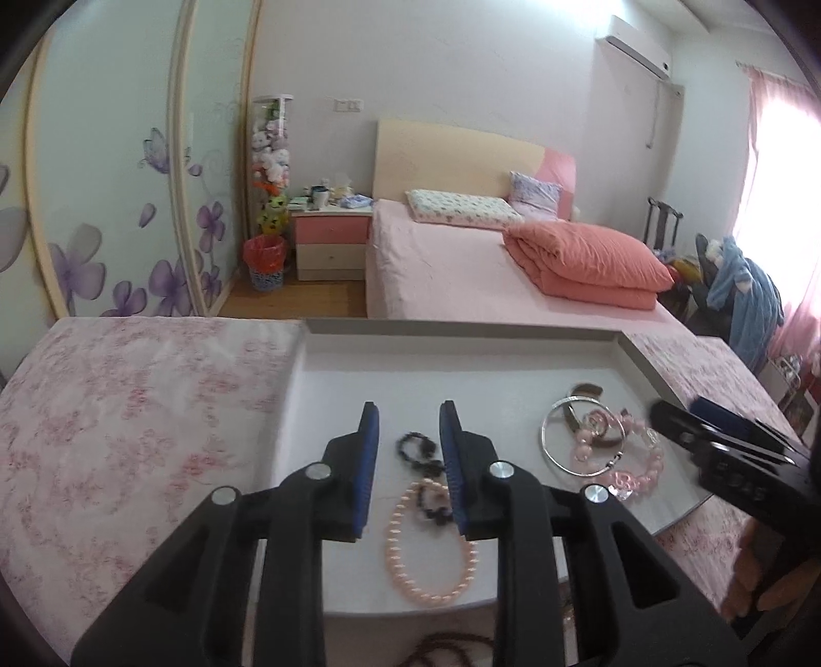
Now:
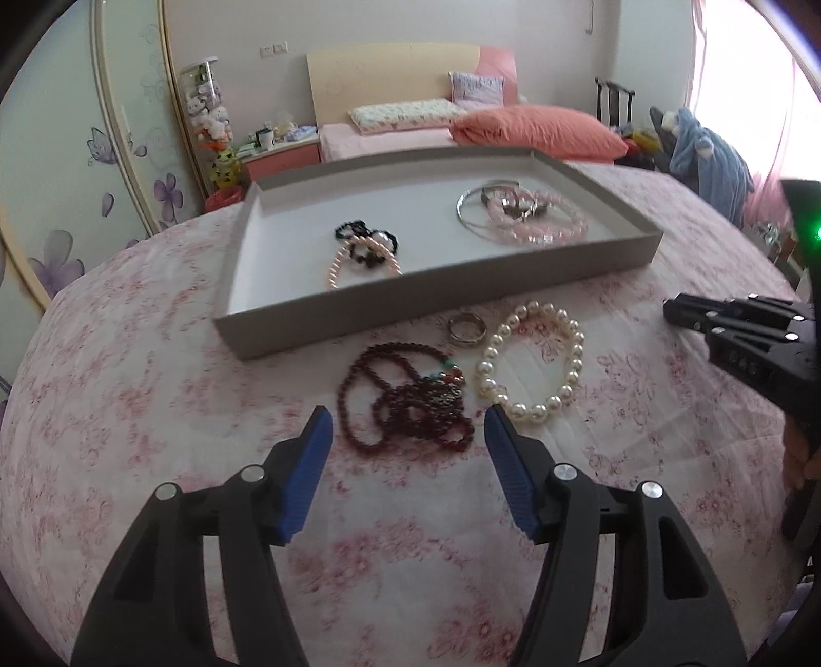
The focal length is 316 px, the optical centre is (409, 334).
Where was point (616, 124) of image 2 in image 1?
[661, 247]
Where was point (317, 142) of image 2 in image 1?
[369, 216]
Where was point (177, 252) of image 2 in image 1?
[193, 370]
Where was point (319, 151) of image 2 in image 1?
[369, 226]
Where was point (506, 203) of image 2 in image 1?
[594, 434]
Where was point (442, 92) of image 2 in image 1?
[501, 190]
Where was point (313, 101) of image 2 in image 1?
[375, 170]
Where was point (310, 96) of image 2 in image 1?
[373, 164]
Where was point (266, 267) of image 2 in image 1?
hidden
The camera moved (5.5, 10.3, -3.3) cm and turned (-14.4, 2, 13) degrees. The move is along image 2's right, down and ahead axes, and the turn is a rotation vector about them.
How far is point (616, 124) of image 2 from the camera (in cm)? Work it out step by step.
In image 1: (661, 247)
Lens distortion: too large to triangulate
Depth by eye ≈ 172.4 cm
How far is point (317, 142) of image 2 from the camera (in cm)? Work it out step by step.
In image 1: (369, 216)
Lens distortion: too large to triangulate
Depth by eye ≈ 151.4 cm
